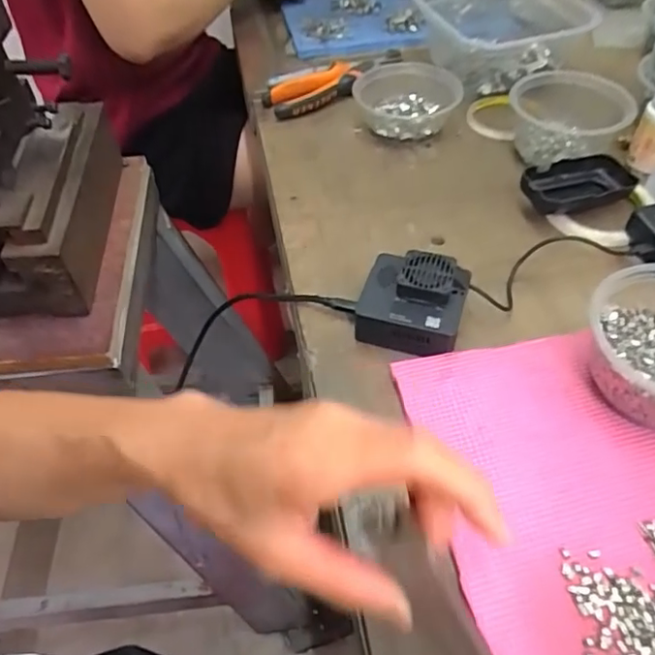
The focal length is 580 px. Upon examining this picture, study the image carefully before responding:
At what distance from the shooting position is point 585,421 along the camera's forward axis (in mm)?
391

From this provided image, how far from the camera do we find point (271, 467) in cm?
22.1

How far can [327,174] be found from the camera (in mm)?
573

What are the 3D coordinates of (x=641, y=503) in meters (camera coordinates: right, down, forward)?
(0.192, 0.107, 0.352)

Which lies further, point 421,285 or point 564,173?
point 564,173

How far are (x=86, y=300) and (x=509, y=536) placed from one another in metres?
0.392

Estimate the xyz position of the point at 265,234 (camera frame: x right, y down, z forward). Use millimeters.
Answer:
(-140, -211, 1315)

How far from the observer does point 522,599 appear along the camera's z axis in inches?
12.60

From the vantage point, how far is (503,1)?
2.426 ft

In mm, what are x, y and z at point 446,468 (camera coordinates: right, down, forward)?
(42, 49, 202)

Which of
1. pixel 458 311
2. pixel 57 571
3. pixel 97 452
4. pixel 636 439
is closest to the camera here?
pixel 97 452

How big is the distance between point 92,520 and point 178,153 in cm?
75.4

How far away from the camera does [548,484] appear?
1.188 ft

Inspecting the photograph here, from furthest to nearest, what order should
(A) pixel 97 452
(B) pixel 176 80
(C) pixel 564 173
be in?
(B) pixel 176 80
(C) pixel 564 173
(A) pixel 97 452

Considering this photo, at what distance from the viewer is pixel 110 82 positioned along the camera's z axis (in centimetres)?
80.6

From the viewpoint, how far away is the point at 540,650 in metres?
0.305

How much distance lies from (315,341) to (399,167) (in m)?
0.233

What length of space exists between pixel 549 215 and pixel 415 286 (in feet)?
0.579

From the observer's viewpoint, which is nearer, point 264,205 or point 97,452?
point 97,452

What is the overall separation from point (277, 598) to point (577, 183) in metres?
0.686

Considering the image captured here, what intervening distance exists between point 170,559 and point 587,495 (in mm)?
966

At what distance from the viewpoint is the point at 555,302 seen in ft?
1.552

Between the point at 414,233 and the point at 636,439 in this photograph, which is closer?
the point at 636,439
